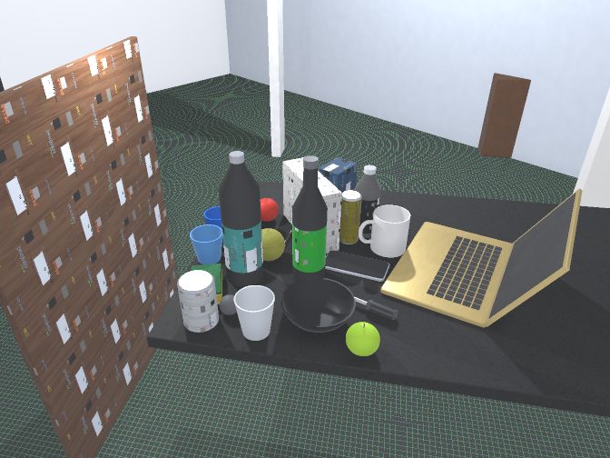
Compute the depth of the mug at (387, 233) in camera coordinates.
[A] 117 cm
[B] 54 cm
[C] 256 cm
[D] 25 cm
Answer: A
Kindly provide the distance between the mug at (387, 233) and the can at (198, 301).
[A] 29 cm
[B] 82 cm
[C] 49 cm
[D] 18 cm
Answer: C
When you look at this picture and think about how far things are from the camera, which would you say is nearer, the can at (198, 301) or the spot at pixel (230, 288)?
[A] the spot at pixel (230, 288)
[B] the can at (198, 301)
Answer: B
Which lies at the greater depth: the spot at pixel (262, 194) or the spot at pixel (515, 259)?
[A] the spot at pixel (262, 194)
[B] the spot at pixel (515, 259)
Answer: A
What's the depth to the bottle at (309, 226)?
[A] 102 cm
[B] 146 cm
Answer: A
Is the spot at pixel (474, 309) or the spot at pixel (421, 244) the nearer one?
[A] the spot at pixel (474, 309)
[B] the spot at pixel (421, 244)
Answer: A
How far into the scene is the spot at pixel (166, 289), counting from the camera?
[A] 82 cm
[B] 177 cm
[C] 383 cm
Answer: B
Find the depth of the spot at pixel (30, 424).
[A] 95 cm
[B] 146 cm
Answer: B
